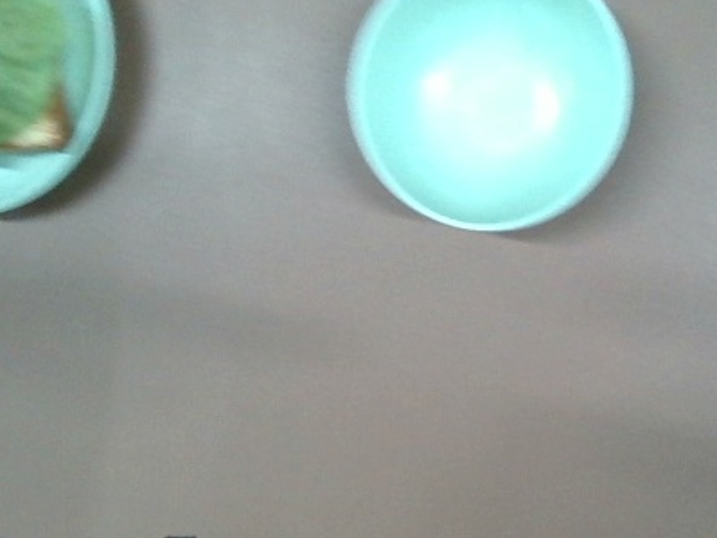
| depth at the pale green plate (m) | 0.43 |
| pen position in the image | no pen in this image |
